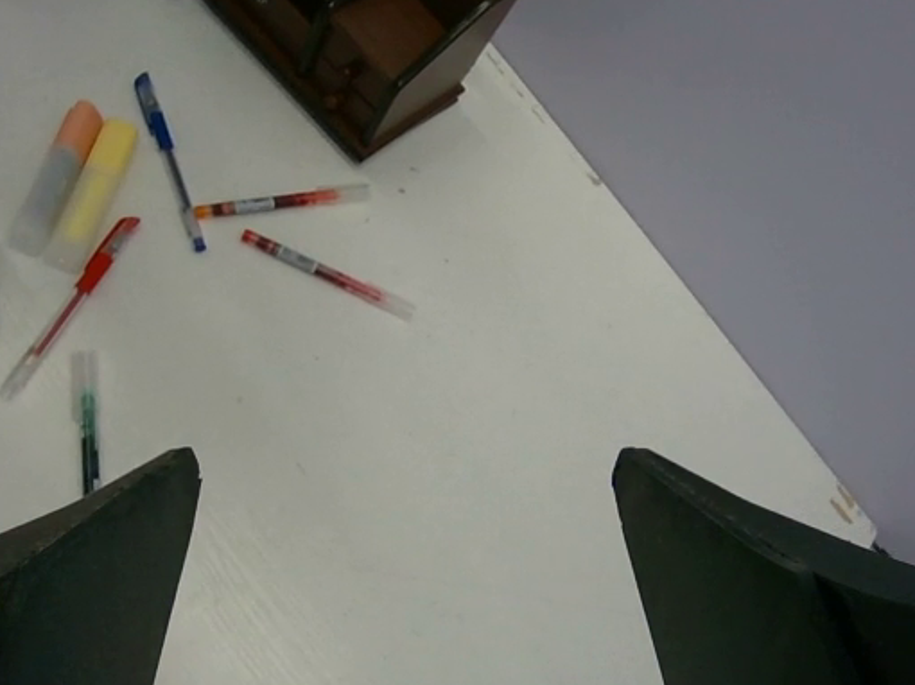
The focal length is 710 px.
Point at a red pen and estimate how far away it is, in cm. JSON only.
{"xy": [104, 255], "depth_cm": 46.5}
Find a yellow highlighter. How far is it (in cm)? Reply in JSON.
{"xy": [112, 151], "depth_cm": 48.1}
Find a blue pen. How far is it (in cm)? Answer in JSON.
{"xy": [151, 112], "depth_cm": 51.5}
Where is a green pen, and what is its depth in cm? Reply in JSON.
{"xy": [85, 361], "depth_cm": 44.2}
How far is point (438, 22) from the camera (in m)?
0.553
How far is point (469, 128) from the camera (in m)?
0.650
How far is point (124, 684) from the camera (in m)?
0.111
